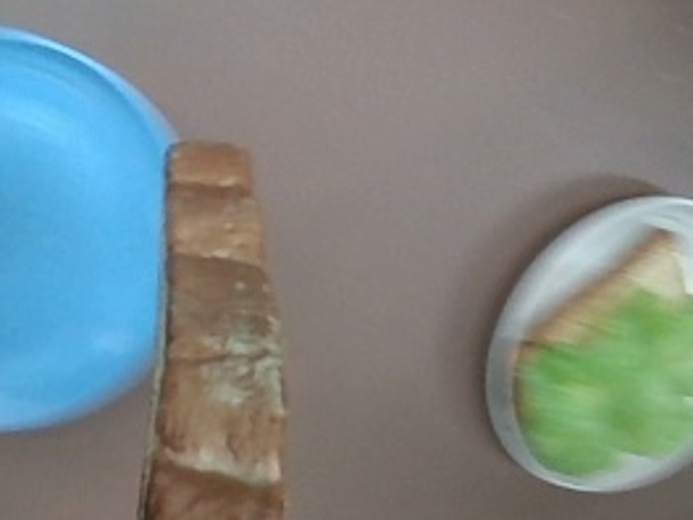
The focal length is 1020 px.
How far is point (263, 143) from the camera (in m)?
0.54
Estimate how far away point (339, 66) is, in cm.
54.0
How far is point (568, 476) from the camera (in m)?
0.68
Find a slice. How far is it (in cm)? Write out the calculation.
Position in the image: (206, 492)
Endpoints: (146, 472), (284, 484)
Size in the image = √((284 − 146)² + (484 − 472)²) = 139 px
Actual size ≈ 1.8 cm
Distance from the camera = focal length × actual size / size in the image = 1020 × 1.8 / 139 = 13.2 cm
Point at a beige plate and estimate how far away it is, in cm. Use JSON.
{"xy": [547, 300], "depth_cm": 62.9}
